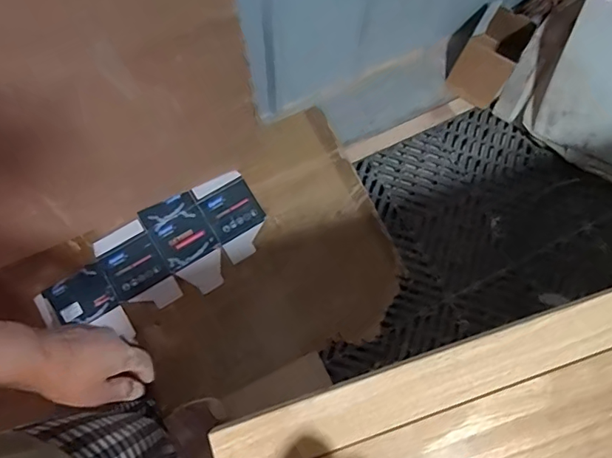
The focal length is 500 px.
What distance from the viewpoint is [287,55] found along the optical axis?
1.07 m

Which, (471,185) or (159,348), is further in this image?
(471,185)

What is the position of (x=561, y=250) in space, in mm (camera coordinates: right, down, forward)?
(604, 52, 1175)

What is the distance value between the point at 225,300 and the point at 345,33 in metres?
0.64

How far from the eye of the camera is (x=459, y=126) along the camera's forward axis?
1262 mm

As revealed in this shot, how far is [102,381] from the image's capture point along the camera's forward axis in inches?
17.19

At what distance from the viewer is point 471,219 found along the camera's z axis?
1.20 meters

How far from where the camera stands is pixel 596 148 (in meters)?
1.22

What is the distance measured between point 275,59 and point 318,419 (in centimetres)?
84.9

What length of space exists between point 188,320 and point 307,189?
15.97 inches

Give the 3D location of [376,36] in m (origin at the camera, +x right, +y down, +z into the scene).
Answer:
(0.160, -0.435, 1.124)

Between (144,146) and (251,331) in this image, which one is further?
(251,331)

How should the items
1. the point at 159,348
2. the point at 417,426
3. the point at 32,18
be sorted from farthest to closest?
the point at 159,348, the point at 32,18, the point at 417,426

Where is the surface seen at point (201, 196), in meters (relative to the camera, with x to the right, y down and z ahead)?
(-0.244, -0.077, 1.160)

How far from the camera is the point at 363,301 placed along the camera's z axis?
1136mm

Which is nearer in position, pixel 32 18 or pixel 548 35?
pixel 32 18

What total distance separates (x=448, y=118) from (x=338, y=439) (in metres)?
1.04

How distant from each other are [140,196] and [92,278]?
21.3 cm

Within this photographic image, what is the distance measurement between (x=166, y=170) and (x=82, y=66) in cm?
33.9

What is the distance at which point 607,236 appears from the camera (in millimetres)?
1199

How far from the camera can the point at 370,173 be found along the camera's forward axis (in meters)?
1.22

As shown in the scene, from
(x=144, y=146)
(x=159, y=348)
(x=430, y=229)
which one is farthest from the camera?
(x=430, y=229)

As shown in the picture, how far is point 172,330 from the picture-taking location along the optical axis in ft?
3.53
